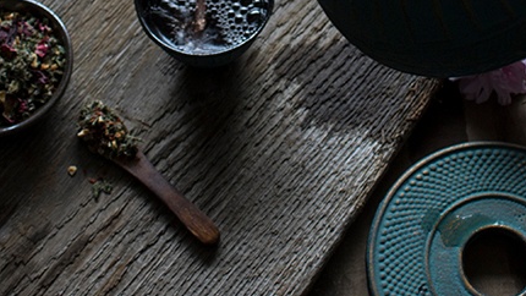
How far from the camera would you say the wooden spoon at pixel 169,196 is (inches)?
27.4 in
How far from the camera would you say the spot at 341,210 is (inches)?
27.3 in
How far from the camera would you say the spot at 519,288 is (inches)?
27.1 in
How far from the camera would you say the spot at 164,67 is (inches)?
29.0 in
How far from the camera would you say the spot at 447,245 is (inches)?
27.1 in
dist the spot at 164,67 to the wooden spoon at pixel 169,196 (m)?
0.072 m
